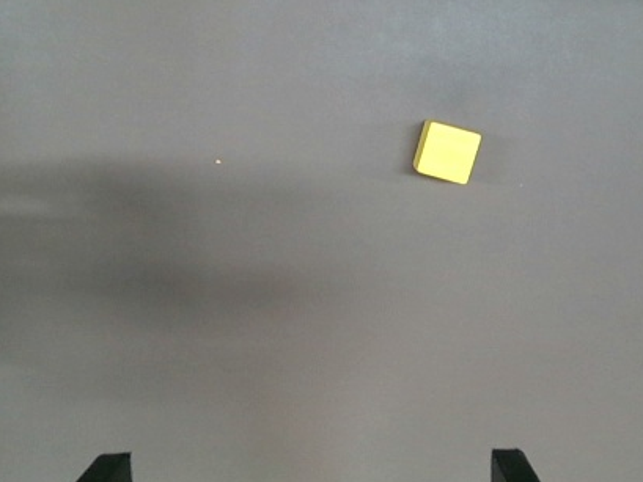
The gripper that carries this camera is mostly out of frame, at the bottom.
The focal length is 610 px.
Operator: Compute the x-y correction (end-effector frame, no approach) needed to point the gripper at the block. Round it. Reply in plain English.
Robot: 4 in right and 4 in up to line up with the block.
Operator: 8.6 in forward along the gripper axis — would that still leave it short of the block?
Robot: Yes.
